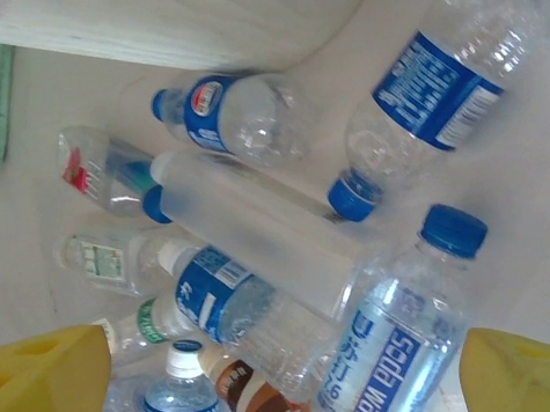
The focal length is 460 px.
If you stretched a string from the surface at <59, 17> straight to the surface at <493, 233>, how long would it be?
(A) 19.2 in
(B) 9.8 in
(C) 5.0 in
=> (B) 9.8 in
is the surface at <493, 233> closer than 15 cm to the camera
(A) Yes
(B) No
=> (B) No
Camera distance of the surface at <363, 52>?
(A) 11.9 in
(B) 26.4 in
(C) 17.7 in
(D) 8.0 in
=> (A) 11.9 in
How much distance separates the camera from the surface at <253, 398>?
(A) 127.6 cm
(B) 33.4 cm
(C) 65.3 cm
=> (B) 33.4 cm
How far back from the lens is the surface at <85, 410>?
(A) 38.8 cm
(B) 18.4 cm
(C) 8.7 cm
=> (C) 8.7 cm
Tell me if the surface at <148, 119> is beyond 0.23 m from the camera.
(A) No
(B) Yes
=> (B) Yes
